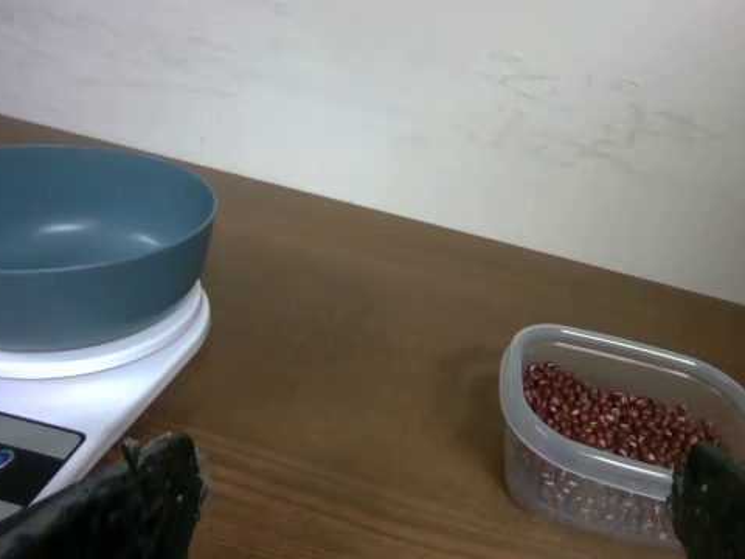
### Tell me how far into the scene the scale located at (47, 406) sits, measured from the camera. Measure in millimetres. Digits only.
259

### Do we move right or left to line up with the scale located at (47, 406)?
left

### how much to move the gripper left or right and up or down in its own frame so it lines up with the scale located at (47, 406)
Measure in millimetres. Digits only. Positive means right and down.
(-207, 97)

